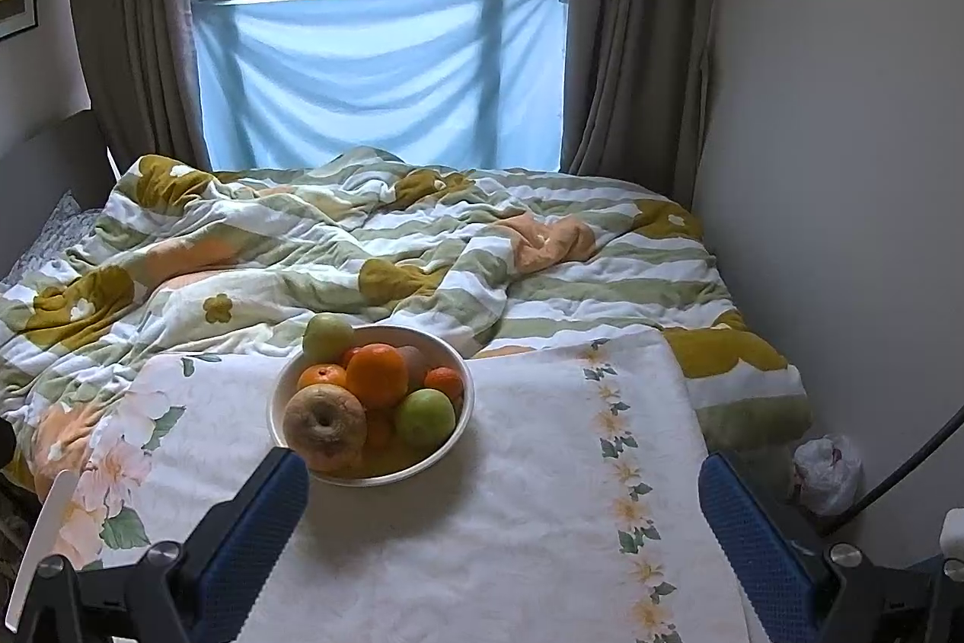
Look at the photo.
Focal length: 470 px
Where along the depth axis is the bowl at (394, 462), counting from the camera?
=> ~39.8 centimeters
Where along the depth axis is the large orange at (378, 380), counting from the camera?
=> ~39.4 centimeters
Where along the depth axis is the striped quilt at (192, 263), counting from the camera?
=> ~89.6 centimeters
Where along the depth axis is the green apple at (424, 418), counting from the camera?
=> ~39.0 centimeters
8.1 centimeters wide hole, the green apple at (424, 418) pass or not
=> yes
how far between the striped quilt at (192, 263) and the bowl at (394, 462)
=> ~82.6 centimeters
